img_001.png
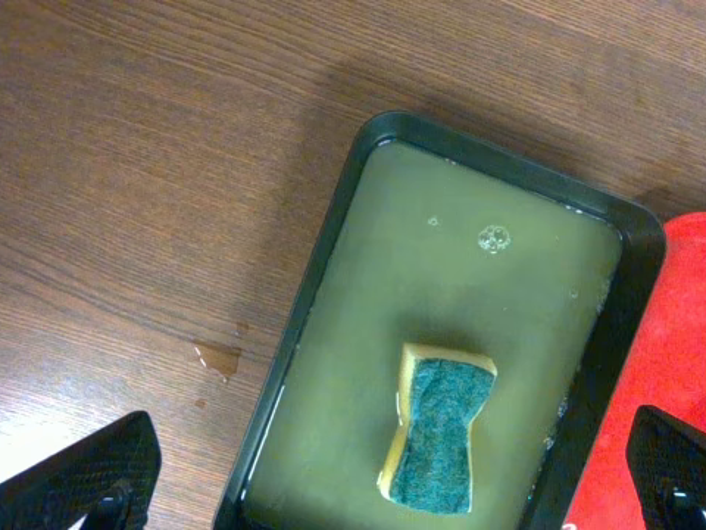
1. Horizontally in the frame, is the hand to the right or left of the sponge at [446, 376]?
Left
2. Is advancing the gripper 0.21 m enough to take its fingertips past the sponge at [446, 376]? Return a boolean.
True
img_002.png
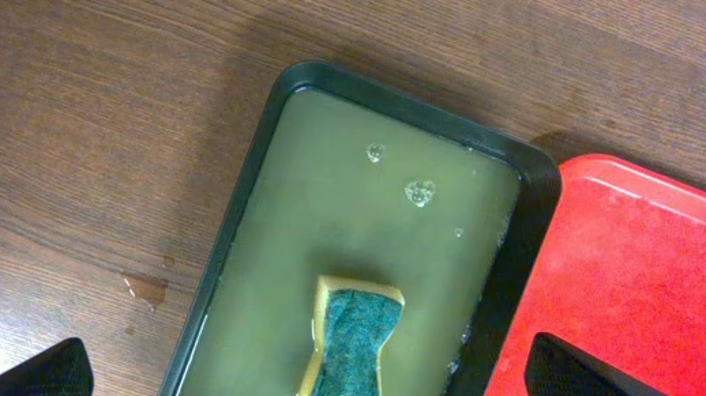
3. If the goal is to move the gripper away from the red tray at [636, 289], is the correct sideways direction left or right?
Left
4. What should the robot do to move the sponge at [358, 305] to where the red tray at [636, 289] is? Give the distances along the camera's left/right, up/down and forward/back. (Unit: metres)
Right 0.206 m, up 0.002 m and forward 0.041 m
